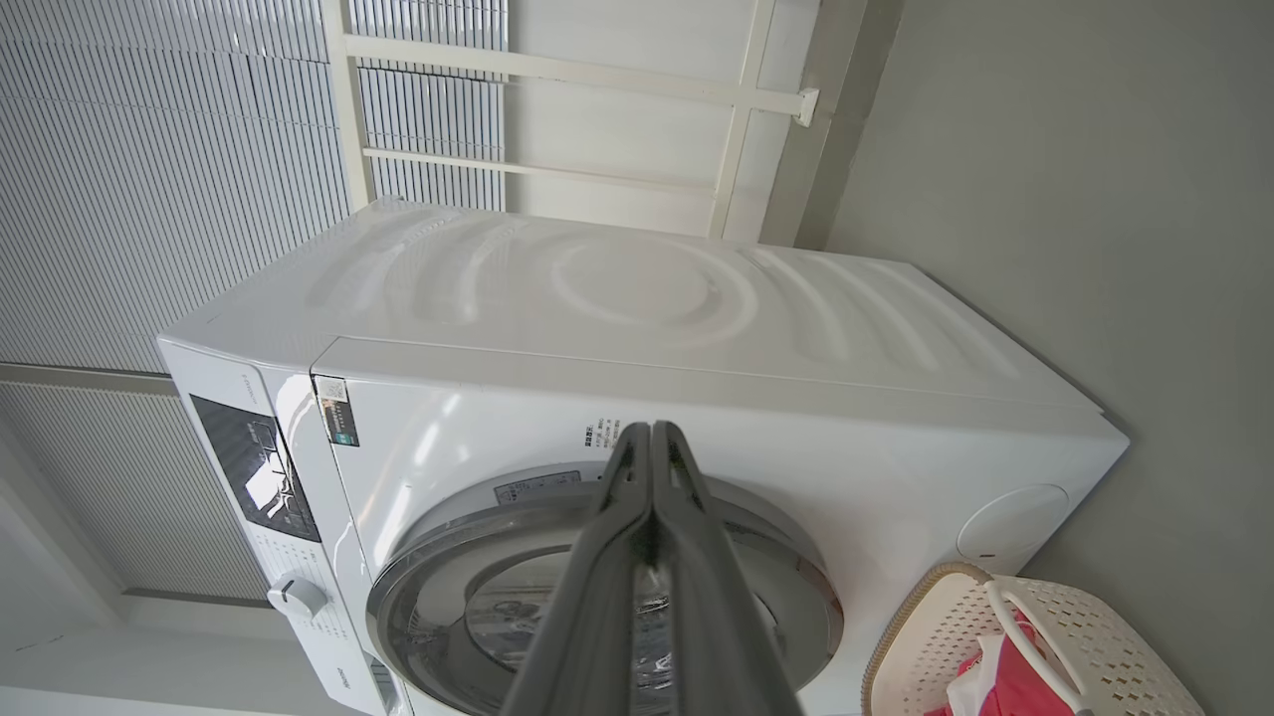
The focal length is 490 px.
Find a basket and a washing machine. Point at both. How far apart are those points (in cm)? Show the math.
Basket: at (1108, 674), depth ≈ 33.1 cm
Washing machine: at (418, 376), depth ≈ 38.1 cm
Offset across the image ≈ 55.7 cm
Depth offset = 38.1 − 33.1 = 5.0 cm
Distance = √(offset across the image² + depth offset²) = √(55.7² + 5.0²) = 55.9 cm
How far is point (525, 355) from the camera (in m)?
0.413
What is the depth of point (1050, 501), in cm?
44.5
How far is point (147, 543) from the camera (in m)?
1.890
